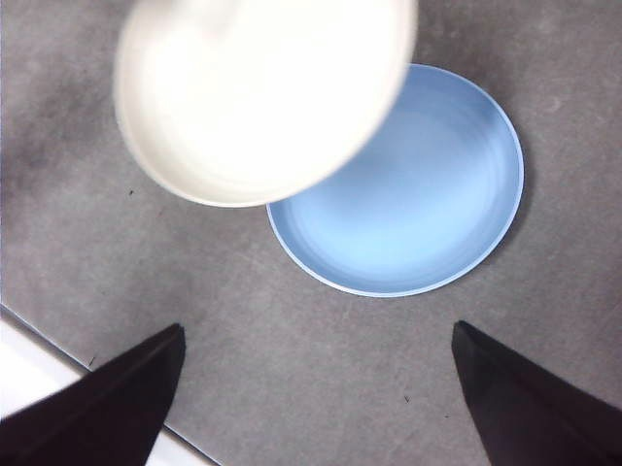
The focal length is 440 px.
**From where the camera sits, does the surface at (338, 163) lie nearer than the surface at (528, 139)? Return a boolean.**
True

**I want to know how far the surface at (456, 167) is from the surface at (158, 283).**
Close to 10.7 inches.

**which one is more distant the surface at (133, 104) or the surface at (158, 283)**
The surface at (158, 283), it's more distant.

